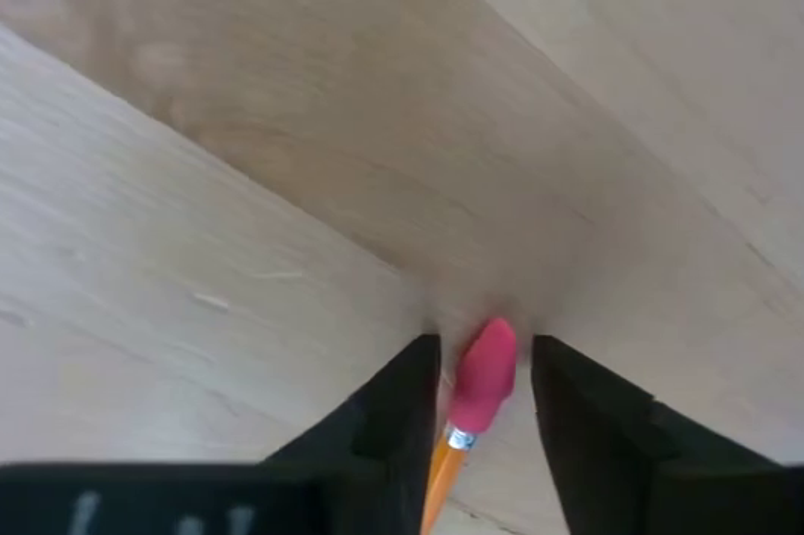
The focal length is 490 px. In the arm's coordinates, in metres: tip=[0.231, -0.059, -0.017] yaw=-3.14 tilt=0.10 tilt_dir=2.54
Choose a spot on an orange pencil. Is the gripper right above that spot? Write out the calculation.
Orange pencil: at (471, 408)
Spot straight below the gripper: (485, 356)
Error right in the picture ≈ -0.004 m
Error up in the picture ≈ -0.008 m
Picture right, in the arm's axes = (cos(yaw), sin(yaw)) = (cos(-3.14), sin(-3.14)) = (-1.000, -0.002)
Picture up, in the arm's axes = (-sin(yaw), cos(yaw)) = (0.002, -1.000)
Move = error right × picture right + error up × picture up = -0.004 × (-1.000, -0.002) + (-0.008) × (0.002, -1.000) = (0.004, 0.008) m
New position = tip + move = (0.231, -0.059) + (0.004, 0.008) = (0.235, -0.051) m
Length of the move = √(0.004² + 0.008²) = 0.009 m
Lined up (within 0.02 m)? 0.009 < 0.02, so yes
